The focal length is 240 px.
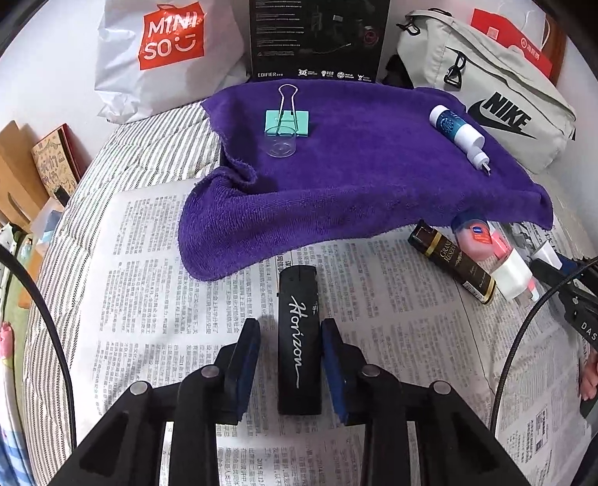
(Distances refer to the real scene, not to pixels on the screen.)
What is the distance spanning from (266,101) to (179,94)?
0.460 feet

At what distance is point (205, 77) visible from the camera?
0.260m

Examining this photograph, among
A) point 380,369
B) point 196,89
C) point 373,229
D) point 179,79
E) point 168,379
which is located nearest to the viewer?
point 380,369

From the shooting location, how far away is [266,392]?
0.101 meters

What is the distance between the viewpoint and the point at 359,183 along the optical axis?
0.183 m

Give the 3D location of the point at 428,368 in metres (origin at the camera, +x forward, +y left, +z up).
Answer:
(0.108, -0.074, -0.069)

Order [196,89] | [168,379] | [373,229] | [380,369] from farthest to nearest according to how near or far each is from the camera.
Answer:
[196,89] > [373,229] > [168,379] > [380,369]

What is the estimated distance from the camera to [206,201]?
12.3 cm

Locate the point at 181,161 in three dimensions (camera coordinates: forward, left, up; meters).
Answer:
(0.207, 0.114, 0.082)

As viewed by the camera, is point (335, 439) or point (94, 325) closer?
point (335, 439)

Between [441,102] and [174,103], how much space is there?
39.0cm

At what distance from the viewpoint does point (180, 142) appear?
0.745ft

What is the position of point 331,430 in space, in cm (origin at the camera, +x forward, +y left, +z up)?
(8.9, -1.7, -9.0)

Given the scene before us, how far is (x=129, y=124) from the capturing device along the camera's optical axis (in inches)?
10.76

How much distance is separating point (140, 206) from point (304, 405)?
0.186 m

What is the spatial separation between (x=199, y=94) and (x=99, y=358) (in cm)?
34.2

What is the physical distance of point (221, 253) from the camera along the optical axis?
132 millimetres

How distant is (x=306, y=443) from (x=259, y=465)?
0.086ft

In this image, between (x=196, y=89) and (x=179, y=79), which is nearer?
(x=179, y=79)

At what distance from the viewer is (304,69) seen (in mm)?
319

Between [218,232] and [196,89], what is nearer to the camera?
[218,232]

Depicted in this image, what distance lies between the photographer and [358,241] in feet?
0.517

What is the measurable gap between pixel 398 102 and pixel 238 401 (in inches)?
14.05
